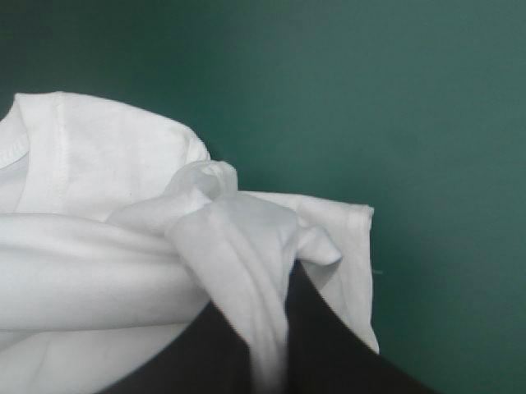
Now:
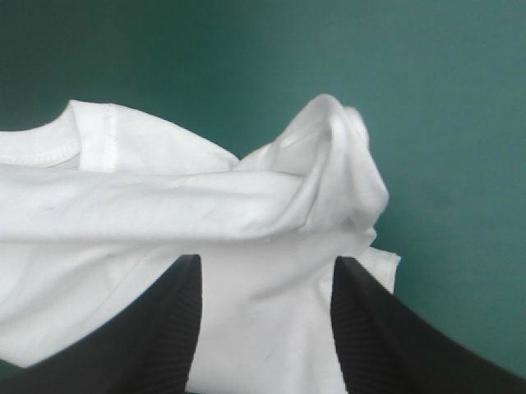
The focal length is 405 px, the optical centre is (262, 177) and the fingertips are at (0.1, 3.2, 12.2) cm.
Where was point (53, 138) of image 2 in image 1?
[3, 137]
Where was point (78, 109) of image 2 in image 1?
[24, 103]
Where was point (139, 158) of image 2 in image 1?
[92, 143]
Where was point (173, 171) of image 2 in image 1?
[127, 152]
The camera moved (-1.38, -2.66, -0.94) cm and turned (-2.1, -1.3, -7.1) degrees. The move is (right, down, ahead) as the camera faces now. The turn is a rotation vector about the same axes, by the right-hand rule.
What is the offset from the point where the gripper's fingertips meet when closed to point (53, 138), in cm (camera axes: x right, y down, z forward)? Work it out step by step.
Match in image 1: (3, 137)
Lens distortion: small
Corrected for the turn = (3, 137) rotated by (2.1, 1.3, 7.1) degrees = (22, 92)
Parallax in y = 92 - 138 = -46 px
Pixels from centre = 92 - 177 = -85 px
Depth = (focal length · move down - pixels from centre · move ahead) / parallax = (405 · (-2.66) - (-85) · (-0.94)) / (-46) = (-1077.3 - 79.9) / (-46) = -1157.2 / (-46) = 25.2 cm
Right of the camera ≈ -12.8 cm
Down from the camera ≈ -2.4 cm
From the fingertips = (right, down, depth) - fingertips = (-12.8, -2.4, 25.2) - (0.1, 3.2, 12.2) = (-12.9, -5.6, 13.0) cm
Would the fingertips close on that exact spot? no
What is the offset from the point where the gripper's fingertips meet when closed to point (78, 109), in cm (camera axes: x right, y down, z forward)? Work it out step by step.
Match in image 1: (24, 103)
Lens distortion: small
Corrected for the turn = (24, 103) rotated by (2.1, 1.3, 7.1) degrees = (46, 60)
Parallax in y = 60 - 109 = -49 px
Pixels from centre = 60 - 177 = -117 px
Depth = (focal length · move down - pixels from centre · move ahead) / parallax = (405 · (-2.66) - (-117) · (-0.94)) / (-49) = (-1077.3 - 109.98) / (-49) = -1187.28 / (-49) = 24.2 cm
Right of the camera = (x - centre x) · depth / focal length = (78 - 262) · 24.2 / 405 = -11.0 cm
Down from the camera = (y - centre y) · depth / focal length = (109 - 177) · 24.2 / 405 = -4.1 cm
From the fingertips = (right, down, depth) - fingertips = (-11.0, -4.1, 24.2) - (0.1, 3.2, 12.2) = (-11.1, -7.3, 12.0) cm
Would the fingertips close on that exact spot? no
